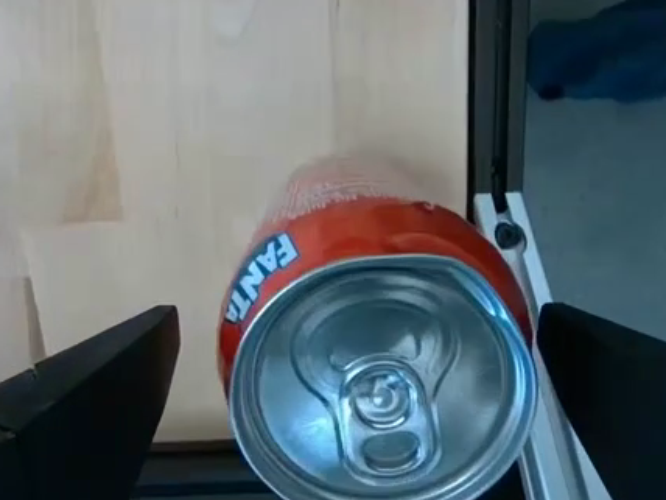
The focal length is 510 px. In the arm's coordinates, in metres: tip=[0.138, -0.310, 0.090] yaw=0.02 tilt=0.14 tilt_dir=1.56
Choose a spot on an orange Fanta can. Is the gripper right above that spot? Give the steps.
Orange Fanta can: pixel (378, 377)
Where the gripper would land: (364, 328)
Offset right in the image ≈ 0.001 m
Offset up in the image ≈ -0.001 m
Image right, in the arm's axes = (cos(yaw), sin(yaw)) = (cos(0.02), sin(0.02)) = (1.000, 0.020)
Image up, in the arm's axes = (-sin(yaw), cos(yaw)) = (-0.020, 1.000)
Move = offset right · image right + offset up · image up = 0.001 · (1.000, 0.020) + (-0.001) · (-0.020, 1.000) = (0.001, -0.001) m
Target = tip + move = (0.138, -0.310) + (0.001, -0.001) = (0.139, -0.311) m
Length of the move = √(0.001² + (-0.001)²) = 0.001 m
Lined up (within 0.02 m)? 0.001 < 0.02, so yes
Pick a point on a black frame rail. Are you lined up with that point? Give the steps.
Black frame rail: pixel (495, 97)
Where the gripper would land: (364, 328)
Offset right in the image ≈ 0.060 m
Offset up in the image ≈ 0.056 m
Image right, in the arm's axes = (cos(yaw), sin(yaw)) = (cos(0.02), sin(0.02)) = (1.000, 0.020)
Image up, in the arm's axes = (-sin(yaw), cos(yaw)) = (-0.020, 1.000)
Move = offset right · image right + offset up · image up = 0.060 · (1.000, 0.020) + 0.056 · (-0.020, 1.000) = (0.059, 0.057) m
Target = tip + move = (0.138, -0.310) + (0.059, 0.057) = (0.197, -0.253) m
Length of the move = √(0.059² + 0.057²) = 0.082 m
Lined up (within 0.02 m)? 0.082 ≥ 0.02, so no
